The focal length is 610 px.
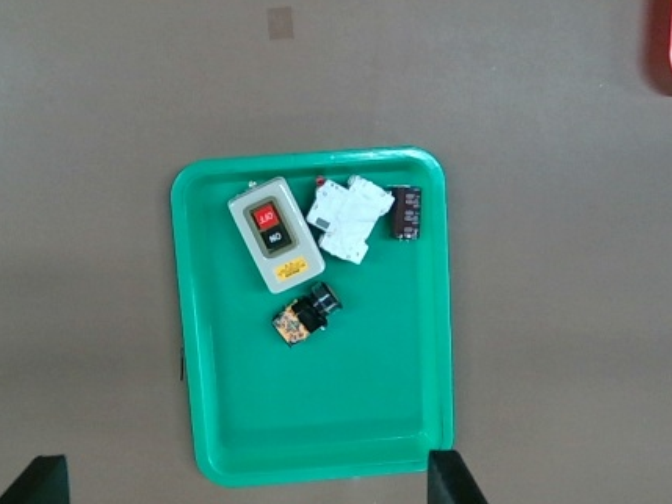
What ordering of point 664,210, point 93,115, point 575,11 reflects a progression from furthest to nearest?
1. point 664,210
2. point 575,11
3. point 93,115

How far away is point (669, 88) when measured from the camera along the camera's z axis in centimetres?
62.8

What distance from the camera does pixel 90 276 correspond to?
1.945ft

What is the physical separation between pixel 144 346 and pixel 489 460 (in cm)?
38.8

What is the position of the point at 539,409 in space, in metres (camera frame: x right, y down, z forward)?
(0.217, 0.168, 0.671)

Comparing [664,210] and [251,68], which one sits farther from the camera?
[664,210]

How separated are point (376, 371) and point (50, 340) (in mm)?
336

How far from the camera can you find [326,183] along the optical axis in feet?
1.876

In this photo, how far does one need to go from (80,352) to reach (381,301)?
1.024 ft

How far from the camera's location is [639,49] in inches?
24.32

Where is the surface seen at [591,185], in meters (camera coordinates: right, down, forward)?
(0.259, -0.068, 0.636)

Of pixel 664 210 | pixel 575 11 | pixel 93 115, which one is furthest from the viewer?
pixel 664 210

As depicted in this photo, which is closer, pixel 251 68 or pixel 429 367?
pixel 251 68

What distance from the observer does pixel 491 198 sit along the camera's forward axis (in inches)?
24.65

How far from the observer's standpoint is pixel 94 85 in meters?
0.563

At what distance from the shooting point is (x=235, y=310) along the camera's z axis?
61.4cm

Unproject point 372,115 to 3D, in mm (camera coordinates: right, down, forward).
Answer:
(35, -135, 598)

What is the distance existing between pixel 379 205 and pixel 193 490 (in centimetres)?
36.2

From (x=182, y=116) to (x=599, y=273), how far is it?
0.455 metres

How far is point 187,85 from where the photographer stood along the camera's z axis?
0.573 metres

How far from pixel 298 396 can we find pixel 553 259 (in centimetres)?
30.1

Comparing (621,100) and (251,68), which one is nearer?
(251,68)

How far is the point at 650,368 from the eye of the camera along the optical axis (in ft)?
2.222
